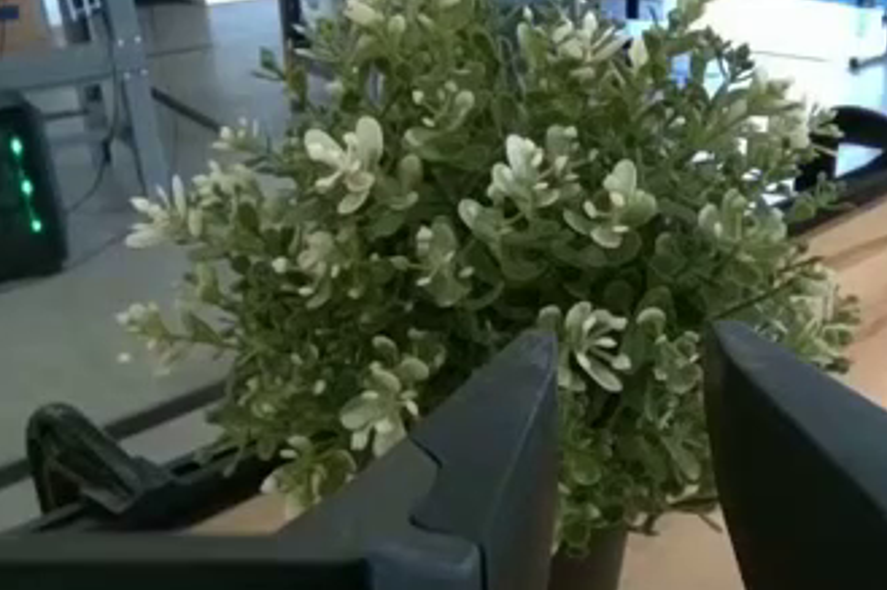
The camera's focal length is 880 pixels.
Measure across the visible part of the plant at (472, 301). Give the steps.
True span ≈ 15.4 cm
Endpoints: (290, 497), (718, 38)
Span in pixels = √((718 − 290)² + (497 − 38)²) = 628 px
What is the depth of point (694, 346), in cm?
18.9
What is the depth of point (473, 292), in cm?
19.5
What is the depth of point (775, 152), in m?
0.212
